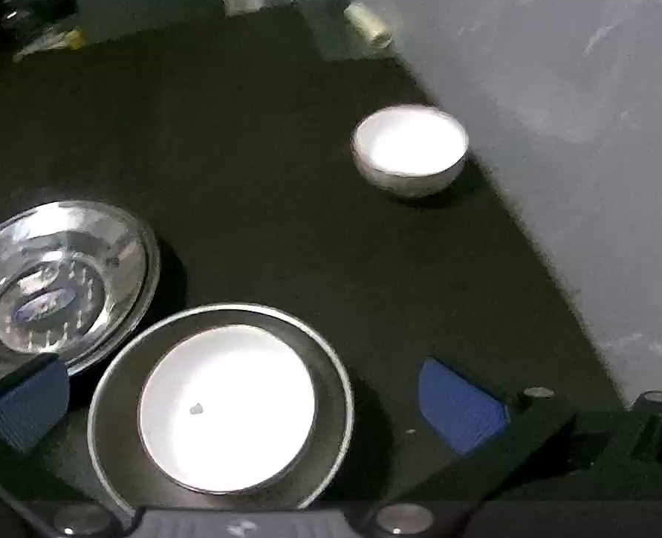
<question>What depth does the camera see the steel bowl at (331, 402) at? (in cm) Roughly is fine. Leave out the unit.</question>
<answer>25</answer>
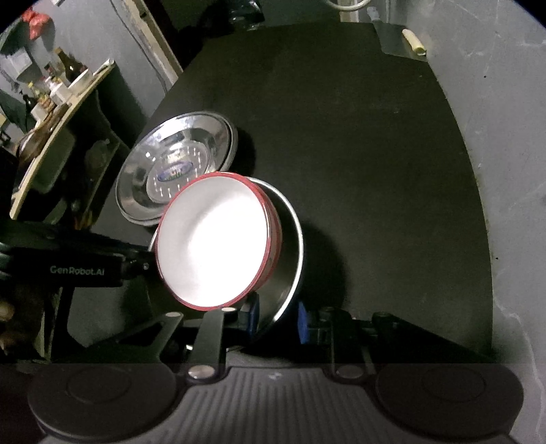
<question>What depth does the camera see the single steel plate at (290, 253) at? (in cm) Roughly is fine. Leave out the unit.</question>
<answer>14</answer>
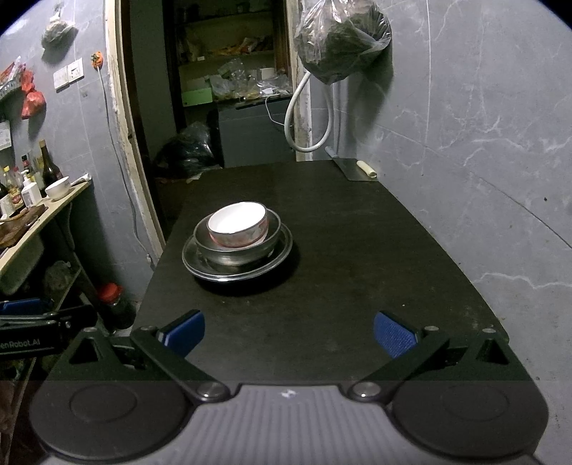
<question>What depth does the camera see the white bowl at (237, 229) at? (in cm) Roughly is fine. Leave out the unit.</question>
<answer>34</answer>
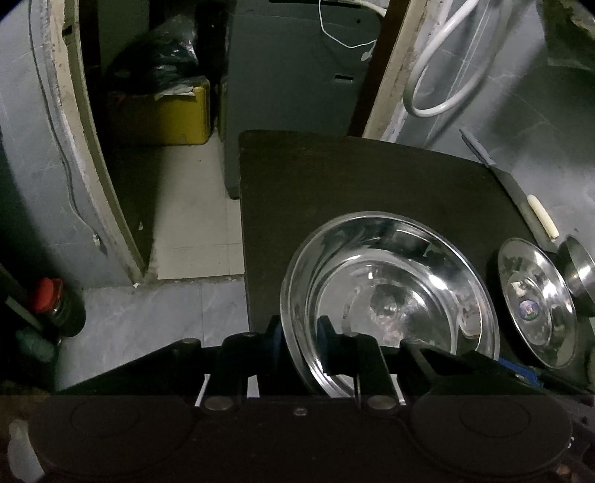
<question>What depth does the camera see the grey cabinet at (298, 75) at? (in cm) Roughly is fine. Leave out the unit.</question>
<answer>78</answer>
